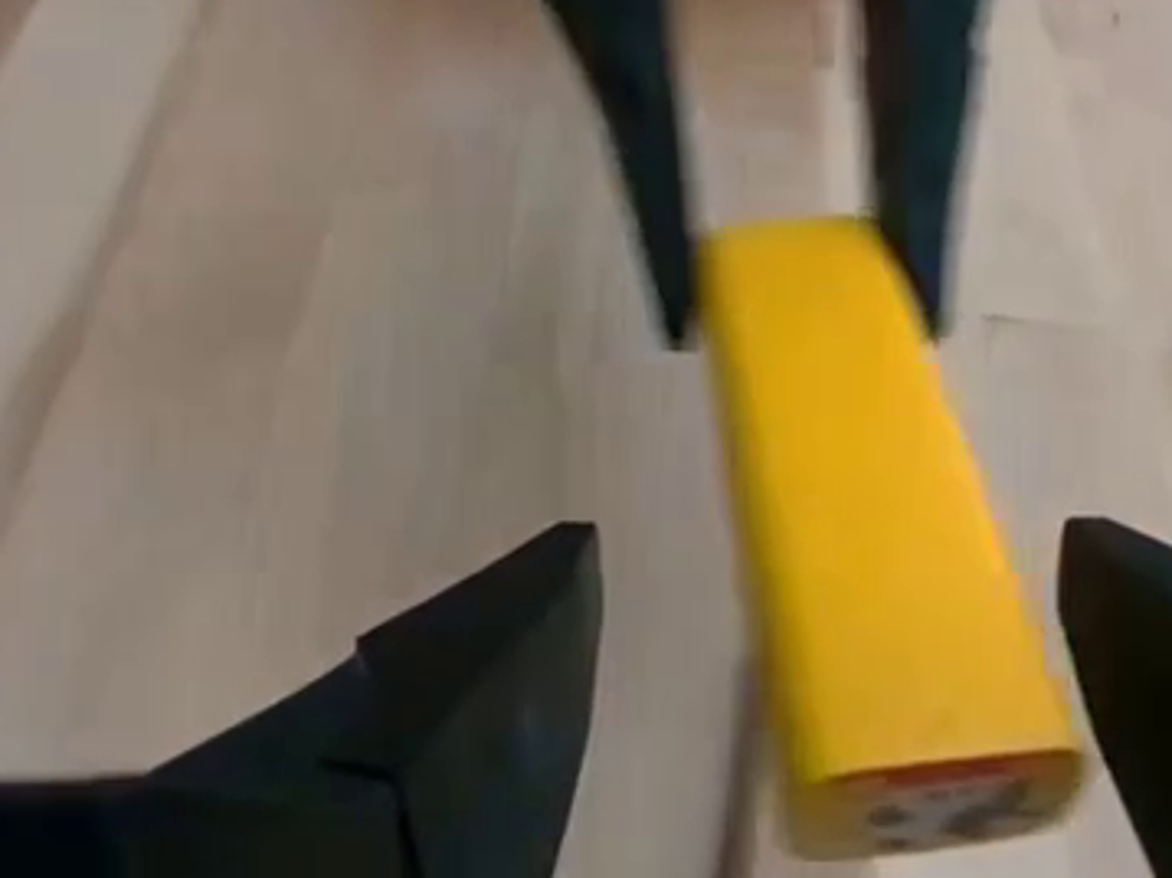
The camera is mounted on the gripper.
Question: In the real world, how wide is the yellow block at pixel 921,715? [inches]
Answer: 0.9 in.

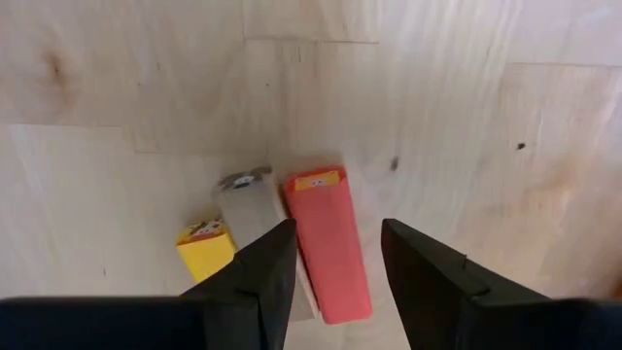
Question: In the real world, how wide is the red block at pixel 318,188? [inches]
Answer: 0.9 in.

